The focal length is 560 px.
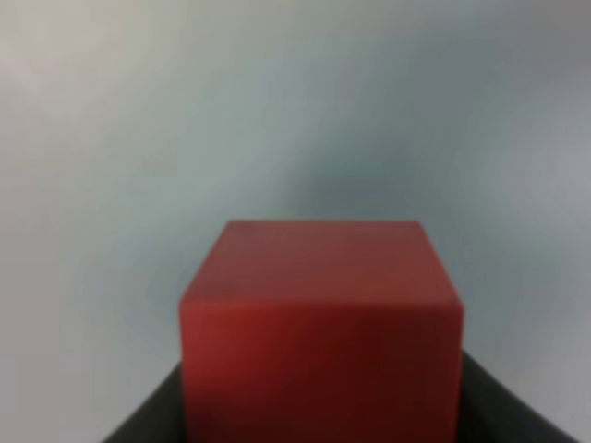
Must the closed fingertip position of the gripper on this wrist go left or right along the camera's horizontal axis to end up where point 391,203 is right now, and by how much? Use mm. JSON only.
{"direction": "right", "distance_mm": 29}

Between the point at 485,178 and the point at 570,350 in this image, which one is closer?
the point at 485,178

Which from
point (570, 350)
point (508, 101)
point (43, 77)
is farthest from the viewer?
point (570, 350)

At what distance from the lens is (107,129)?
6.57 inches

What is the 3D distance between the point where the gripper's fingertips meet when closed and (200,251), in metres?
0.074

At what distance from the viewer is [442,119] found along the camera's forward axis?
0.594 ft

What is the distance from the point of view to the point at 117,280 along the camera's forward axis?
0.597 ft

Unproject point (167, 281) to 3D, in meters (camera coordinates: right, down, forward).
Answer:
(-0.043, 0.019, 0.185)

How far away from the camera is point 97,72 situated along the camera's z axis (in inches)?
6.35

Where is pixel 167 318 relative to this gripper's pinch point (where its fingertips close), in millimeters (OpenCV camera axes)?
(-46, 2, 69)

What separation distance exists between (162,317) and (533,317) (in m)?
0.135

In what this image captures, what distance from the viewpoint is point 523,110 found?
184mm

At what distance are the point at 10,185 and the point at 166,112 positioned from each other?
51 mm

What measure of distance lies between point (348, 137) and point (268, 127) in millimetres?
26

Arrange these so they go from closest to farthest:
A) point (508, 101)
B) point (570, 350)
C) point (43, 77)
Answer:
1. point (43, 77)
2. point (508, 101)
3. point (570, 350)

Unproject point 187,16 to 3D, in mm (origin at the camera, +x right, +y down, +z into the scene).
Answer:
(-31, -58, 160)

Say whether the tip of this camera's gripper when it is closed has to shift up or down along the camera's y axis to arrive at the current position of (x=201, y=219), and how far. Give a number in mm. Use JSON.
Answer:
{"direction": "up", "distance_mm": 31}

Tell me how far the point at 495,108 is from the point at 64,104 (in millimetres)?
132

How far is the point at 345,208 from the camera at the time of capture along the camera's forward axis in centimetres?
18.6

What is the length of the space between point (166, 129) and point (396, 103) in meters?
0.071

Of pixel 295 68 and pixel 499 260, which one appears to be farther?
pixel 499 260

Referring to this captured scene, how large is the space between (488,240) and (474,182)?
0.074ft

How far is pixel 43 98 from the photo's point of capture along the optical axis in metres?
0.161

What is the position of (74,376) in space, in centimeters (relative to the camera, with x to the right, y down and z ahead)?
(-7.5, 5.2, 19.0)

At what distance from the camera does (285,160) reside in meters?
0.178

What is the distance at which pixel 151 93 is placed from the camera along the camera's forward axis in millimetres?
165
